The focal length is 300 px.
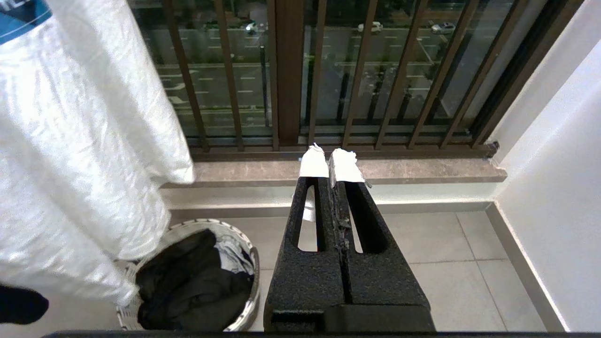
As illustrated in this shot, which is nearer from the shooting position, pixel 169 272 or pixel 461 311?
pixel 169 272

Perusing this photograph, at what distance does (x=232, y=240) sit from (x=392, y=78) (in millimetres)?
707

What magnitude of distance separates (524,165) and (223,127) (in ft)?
3.686

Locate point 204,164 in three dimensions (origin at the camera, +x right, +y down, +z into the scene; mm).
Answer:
(-363, -37, 1125)

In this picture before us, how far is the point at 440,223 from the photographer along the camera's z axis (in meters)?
1.326

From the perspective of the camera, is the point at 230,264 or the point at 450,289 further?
the point at 450,289

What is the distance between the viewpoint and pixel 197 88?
0.963m

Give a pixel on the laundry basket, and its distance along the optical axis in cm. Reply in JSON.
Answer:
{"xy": [254, 263], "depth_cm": 83.5}

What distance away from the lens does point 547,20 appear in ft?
2.616

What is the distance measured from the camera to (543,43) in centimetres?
82.9

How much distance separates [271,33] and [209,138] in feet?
1.553

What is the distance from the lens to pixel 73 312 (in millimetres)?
1018

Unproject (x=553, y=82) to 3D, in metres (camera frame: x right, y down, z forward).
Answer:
(0.724, -0.264, 0.857)

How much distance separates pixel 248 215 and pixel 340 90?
2.182ft

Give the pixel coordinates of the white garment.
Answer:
(80, 141)

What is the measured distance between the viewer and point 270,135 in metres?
1.150

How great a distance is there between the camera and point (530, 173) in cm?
108.6

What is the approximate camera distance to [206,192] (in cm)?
119.6
